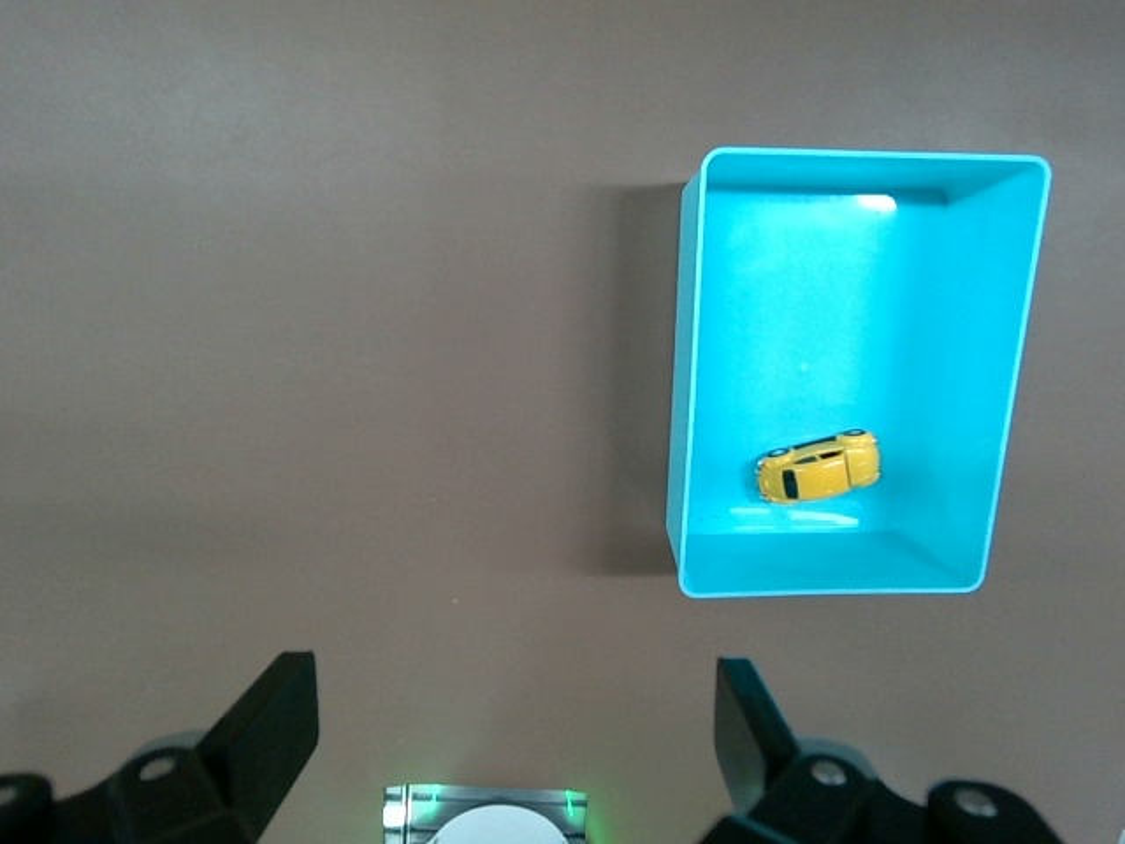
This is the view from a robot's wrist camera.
Operator: Would a gripper entering from the right border of the photo reach the yellow beetle car near (827, 466) sooner than one entering from the left border? Return JSON.
Robot: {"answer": "yes"}
Operator: If you stood opposite the camera facing the lens, which side is the yellow beetle car near (827, 466) on, right or left? Return JSON.
Robot: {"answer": "left"}
